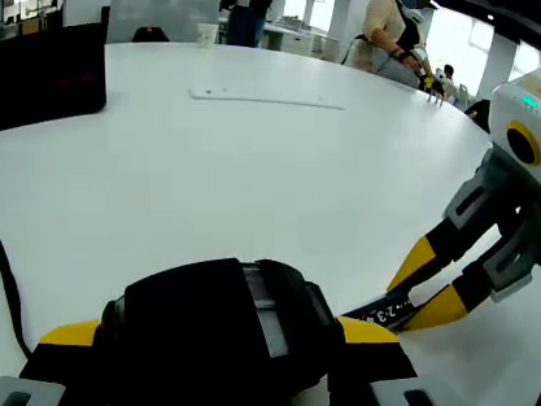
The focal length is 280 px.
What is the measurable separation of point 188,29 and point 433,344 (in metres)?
1.187

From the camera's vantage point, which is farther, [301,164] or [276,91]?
[276,91]

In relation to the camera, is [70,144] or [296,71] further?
[296,71]

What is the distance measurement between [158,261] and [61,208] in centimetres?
10.0

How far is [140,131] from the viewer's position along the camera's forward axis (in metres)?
0.291

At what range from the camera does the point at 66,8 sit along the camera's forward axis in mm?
2492

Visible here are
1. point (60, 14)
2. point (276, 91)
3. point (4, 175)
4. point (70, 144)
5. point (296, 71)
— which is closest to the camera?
point (4, 175)

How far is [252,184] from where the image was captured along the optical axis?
0.857 feet

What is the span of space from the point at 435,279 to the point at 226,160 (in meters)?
0.244

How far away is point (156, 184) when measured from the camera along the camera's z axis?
0.741ft

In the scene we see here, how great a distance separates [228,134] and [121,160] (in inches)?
5.43

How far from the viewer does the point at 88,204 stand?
187mm

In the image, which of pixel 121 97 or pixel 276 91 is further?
pixel 276 91

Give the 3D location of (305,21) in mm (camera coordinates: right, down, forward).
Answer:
(947, -4059, 5203)

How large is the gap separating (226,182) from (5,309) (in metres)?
0.213

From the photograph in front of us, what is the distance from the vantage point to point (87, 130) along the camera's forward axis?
0.269 meters

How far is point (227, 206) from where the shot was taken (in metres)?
0.228

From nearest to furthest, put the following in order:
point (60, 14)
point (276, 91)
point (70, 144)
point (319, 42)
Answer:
point (70, 144), point (276, 91), point (60, 14), point (319, 42)

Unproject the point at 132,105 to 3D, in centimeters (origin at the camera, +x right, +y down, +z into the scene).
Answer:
(-19.4, -14.1, 34.1)

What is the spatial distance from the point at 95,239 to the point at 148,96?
0.295m

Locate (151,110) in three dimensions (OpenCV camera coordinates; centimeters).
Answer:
(-16.2, -12.9, 33.9)

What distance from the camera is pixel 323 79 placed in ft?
2.418

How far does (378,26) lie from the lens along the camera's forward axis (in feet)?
3.879
